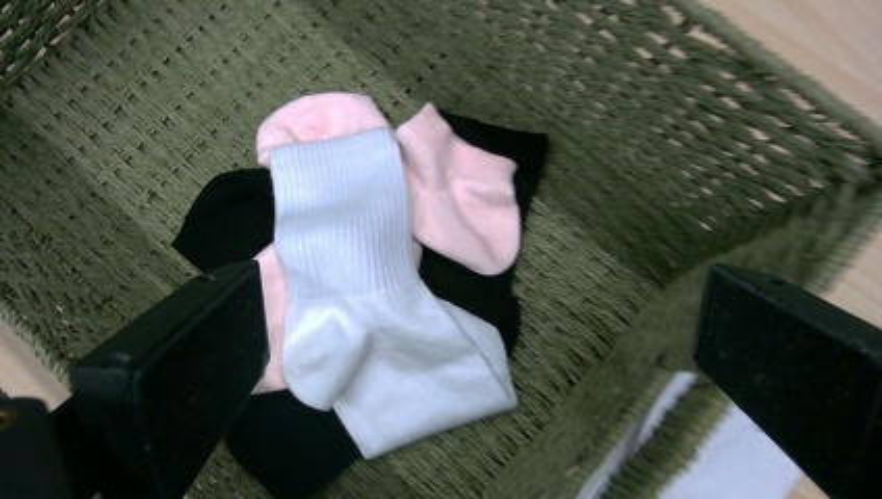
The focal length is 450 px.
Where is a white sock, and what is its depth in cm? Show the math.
Pixel: (394, 358)
Endpoints: (316, 141), (421, 437)
Size in pixels = √((421 − 316)² + (437 − 141)²) = 314 px
True size ≈ 16.6 cm
Distance = focal length × true size ÷ size in pixels = 450 × 16.6 ÷ 314 = 23.8 cm
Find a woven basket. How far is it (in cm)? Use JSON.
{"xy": [714, 165], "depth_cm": 19.9}
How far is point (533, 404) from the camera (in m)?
0.242
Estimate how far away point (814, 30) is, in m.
0.277
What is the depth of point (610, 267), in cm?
25.2
